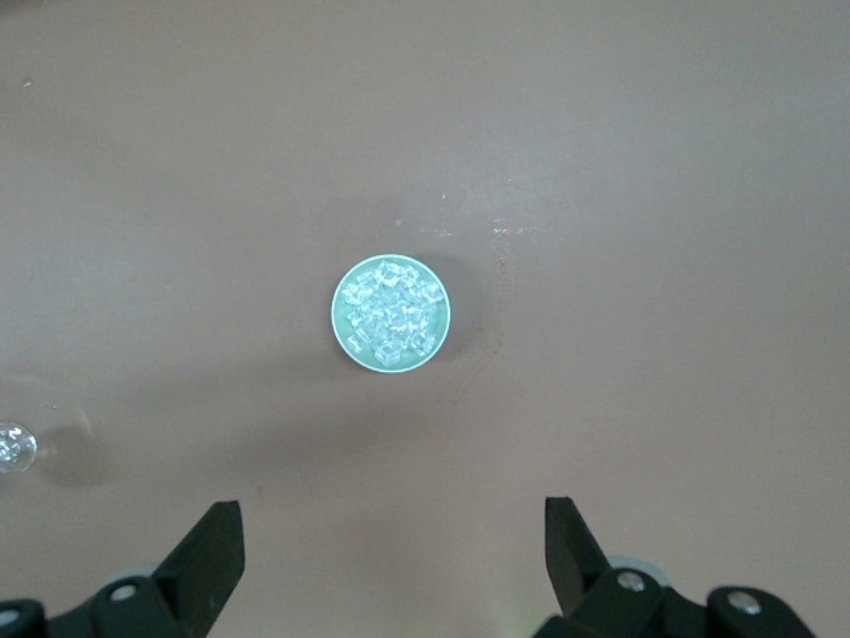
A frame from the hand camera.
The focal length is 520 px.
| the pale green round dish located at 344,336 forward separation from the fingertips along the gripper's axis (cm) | 42.8 |
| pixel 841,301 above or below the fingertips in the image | above |
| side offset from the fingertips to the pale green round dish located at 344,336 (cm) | 8.0 to the left |
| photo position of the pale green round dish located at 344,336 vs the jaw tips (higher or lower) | higher |
